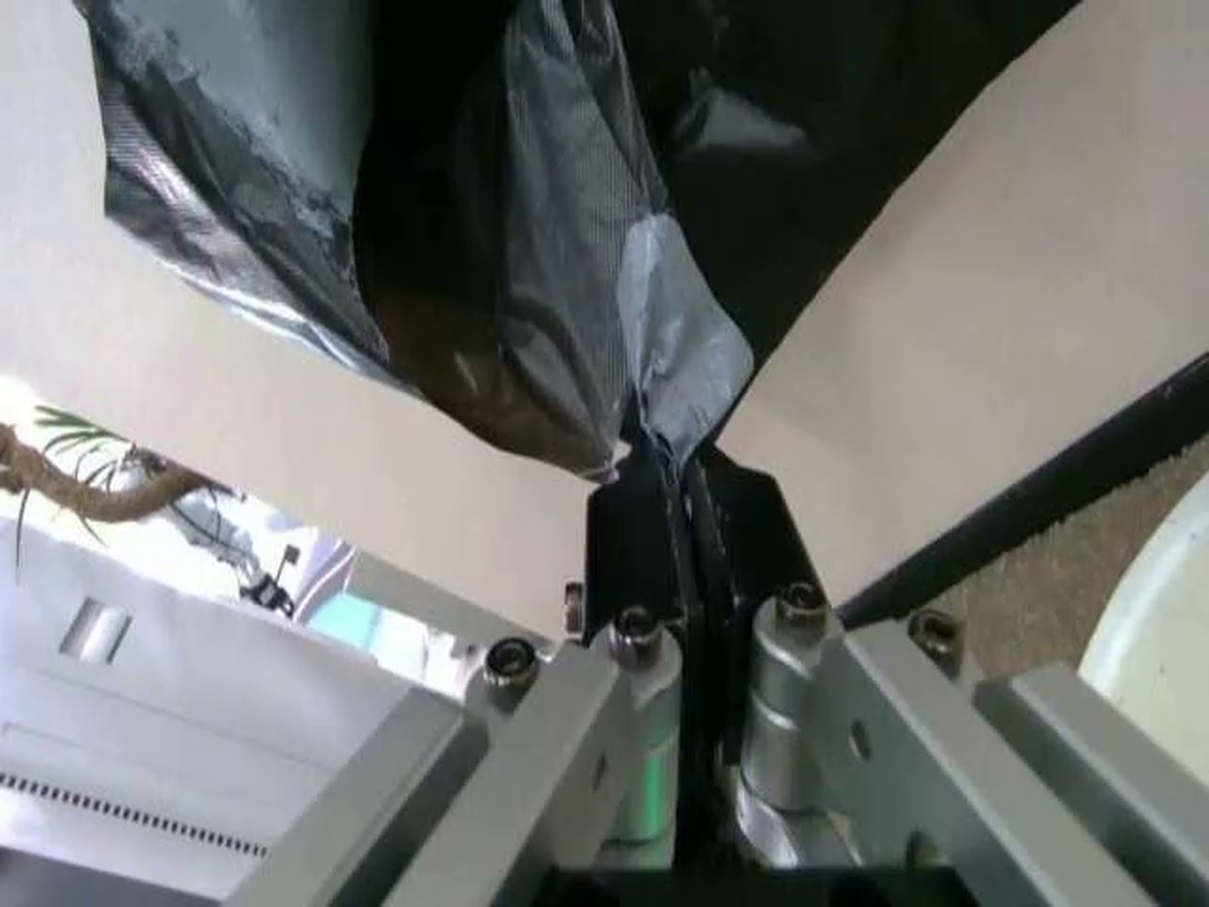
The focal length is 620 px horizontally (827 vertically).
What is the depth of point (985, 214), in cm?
36.3
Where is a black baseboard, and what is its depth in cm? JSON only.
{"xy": [1160, 424], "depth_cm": 43.3}
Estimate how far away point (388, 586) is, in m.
1.057
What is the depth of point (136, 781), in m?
0.981
